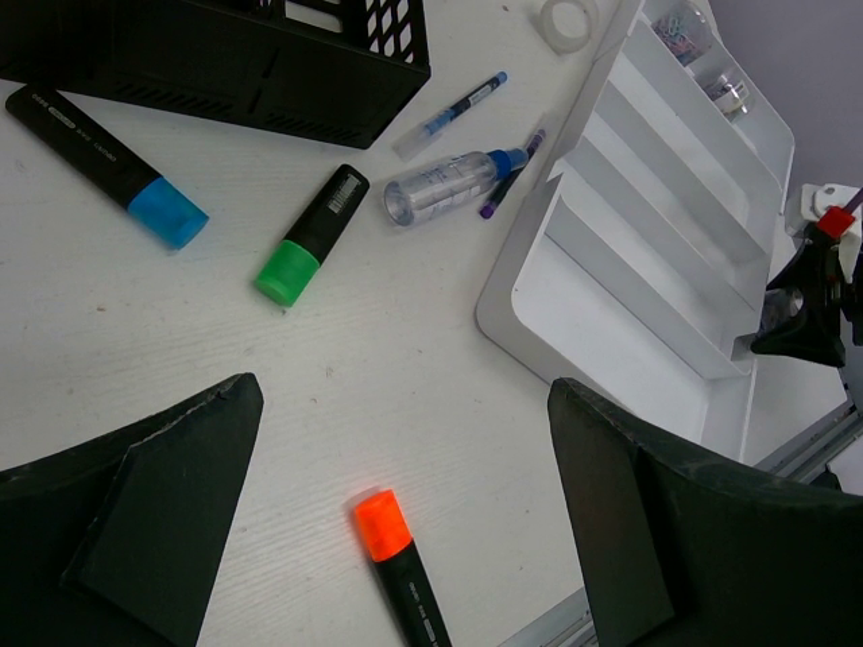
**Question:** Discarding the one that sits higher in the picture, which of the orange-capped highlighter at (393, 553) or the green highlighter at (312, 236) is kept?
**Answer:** the orange-capped highlighter

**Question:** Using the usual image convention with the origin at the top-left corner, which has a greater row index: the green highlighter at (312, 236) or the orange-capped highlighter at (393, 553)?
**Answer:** the orange-capped highlighter

